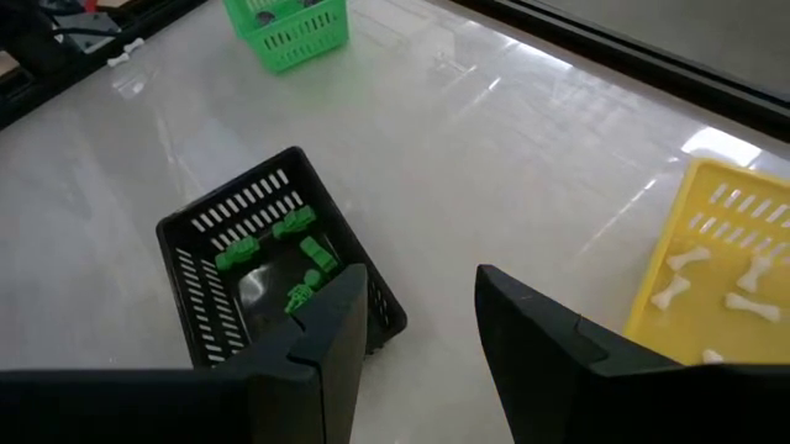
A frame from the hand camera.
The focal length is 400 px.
How far must the fingertips go to be at the yellow basket at <731, 215>? (in m)
0.222

In gripper-forward terms, how far away is the black basket at <237, 211> from the tips? (in m)
0.177

Sideways distance, fingertips to the black basket at <237, 211>? (in m)
left: 0.123

